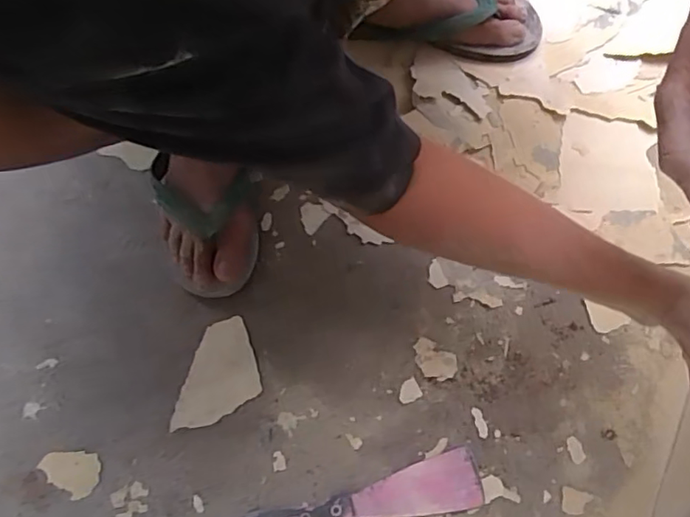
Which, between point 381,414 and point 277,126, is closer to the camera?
point 277,126

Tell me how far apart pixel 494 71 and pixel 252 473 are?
1.582ft

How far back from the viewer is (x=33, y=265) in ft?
2.014

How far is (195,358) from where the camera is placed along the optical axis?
544 mm

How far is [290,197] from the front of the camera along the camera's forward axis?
0.611m

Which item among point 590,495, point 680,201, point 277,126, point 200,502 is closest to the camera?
point 277,126

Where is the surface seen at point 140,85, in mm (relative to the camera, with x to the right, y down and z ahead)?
(-71, -60, 217)

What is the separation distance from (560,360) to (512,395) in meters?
0.055

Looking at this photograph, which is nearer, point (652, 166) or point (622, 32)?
point (652, 166)

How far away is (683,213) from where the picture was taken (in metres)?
0.540

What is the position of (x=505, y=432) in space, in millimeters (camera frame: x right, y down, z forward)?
(140, 152, 477)

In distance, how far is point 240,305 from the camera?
1.823 ft

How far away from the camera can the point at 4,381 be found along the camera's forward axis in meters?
0.563

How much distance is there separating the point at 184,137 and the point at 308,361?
0.308 meters

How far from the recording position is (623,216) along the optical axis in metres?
0.544

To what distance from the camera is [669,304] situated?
0.341 m

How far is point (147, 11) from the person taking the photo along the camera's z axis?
20.2 centimetres

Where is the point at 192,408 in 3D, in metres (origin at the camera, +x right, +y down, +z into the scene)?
(-0.135, 0.137, 0.528)

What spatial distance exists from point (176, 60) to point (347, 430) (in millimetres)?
366

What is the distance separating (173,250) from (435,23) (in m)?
0.369

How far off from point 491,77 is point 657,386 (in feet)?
1.208

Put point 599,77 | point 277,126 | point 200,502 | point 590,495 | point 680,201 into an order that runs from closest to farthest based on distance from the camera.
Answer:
point 277,126, point 590,495, point 200,502, point 680,201, point 599,77

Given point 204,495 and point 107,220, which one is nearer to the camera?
point 204,495
